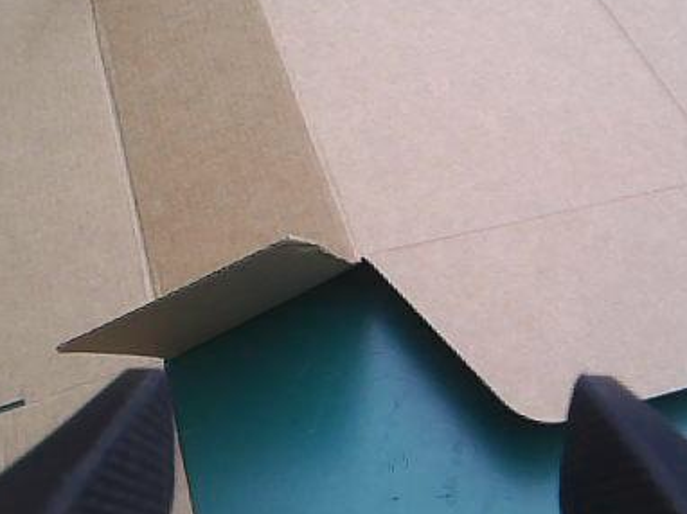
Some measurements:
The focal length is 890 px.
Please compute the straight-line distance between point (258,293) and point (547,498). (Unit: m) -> 0.136 metres.
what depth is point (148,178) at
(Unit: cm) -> 44.6 centimetres.
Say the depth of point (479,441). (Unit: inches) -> 14.2 inches.
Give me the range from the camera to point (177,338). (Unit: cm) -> 36.4 centimetres.
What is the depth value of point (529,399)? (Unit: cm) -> 33.2 centimetres.
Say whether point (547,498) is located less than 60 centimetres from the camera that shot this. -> Yes.
